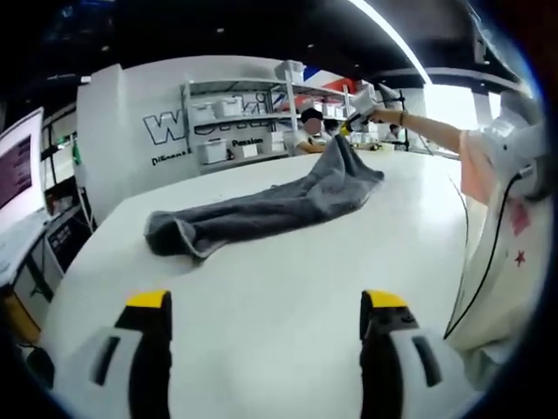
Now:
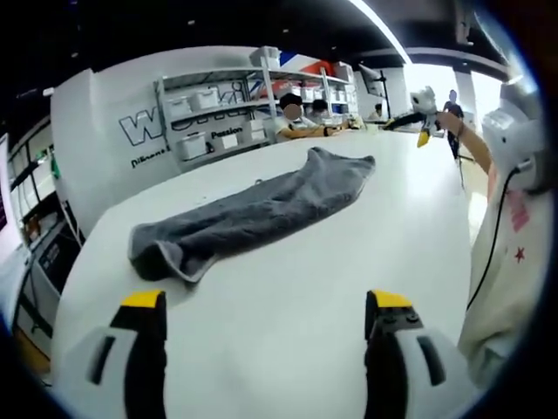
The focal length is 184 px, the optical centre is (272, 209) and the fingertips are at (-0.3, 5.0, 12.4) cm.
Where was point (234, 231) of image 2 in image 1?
[245, 222]
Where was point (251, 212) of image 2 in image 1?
[262, 207]
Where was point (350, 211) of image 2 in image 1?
[353, 215]
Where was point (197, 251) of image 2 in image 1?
[209, 233]
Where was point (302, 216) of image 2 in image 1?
[309, 216]
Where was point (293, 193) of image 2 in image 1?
[303, 193]
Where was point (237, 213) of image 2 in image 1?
[249, 207]
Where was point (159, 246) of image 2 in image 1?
[177, 223]
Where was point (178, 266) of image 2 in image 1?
[190, 241]
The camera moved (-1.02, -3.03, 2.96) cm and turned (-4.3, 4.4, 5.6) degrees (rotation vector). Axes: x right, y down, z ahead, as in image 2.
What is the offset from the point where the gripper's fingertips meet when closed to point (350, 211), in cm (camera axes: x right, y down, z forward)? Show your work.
Same point in image 1: (353, 215)
Lens distortion: small
Corrected for the turn = (353, 215) rotated by (4.3, -4.4, -5.6) degrees = (336, 194)
Disparity in y = 194 - 211 = -17 px
Pixels from centre = 194 - 209 = -15 px
Depth = (focal length * move down - pixels from centre * move ahead) / disparity = (184 * (-3.03) - (-15) * 2.96) / (-17) = (-557.52 - (-44.4)) / (-17) = -513.12 / (-17) = 30.2 cm
Right of the camera ~ 13.5 cm
Down from the camera ~ 0.3 cm
Offset = (right, down, depth) - fingertips = (13.5, 0.3, 30.2) - (-0.3, 5.0, 12.4) = (13.8, -4.7, 17.8) cm
If I closed now, would that point be between the fingertips? no
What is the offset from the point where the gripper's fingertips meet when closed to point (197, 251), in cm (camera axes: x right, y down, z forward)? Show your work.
Same point in image 1: (209, 233)
Lens distortion: small
Corrected for the turn = (209, 233) rotated by (4.3, -4.4, -5.6) degrees = (195, 226)
Disparity in y = 226 - 251 = -25 px
Pixels from centre = 226 - 209 = 17 px
Depth = (focal length * move down - pixels from centre * move ahead) / disparity = (184 * (-3.03) - 17 * 2.96) / (-25) = (-557.52 - 50.32) / (-25) = -607.84 / (-25) = 24.3 cm
Right of the camera ~ -10.8 cm
Down from the camera ~ 5.9 cm
Offset = (right, down, depth) - fingertips = (-10.8, 5.9, 24.3) - (-0.3, 5.0, 12.4) = (-10.5, 0.9, 11.9) cm
If I closed now, would that point be between the fingertips? no
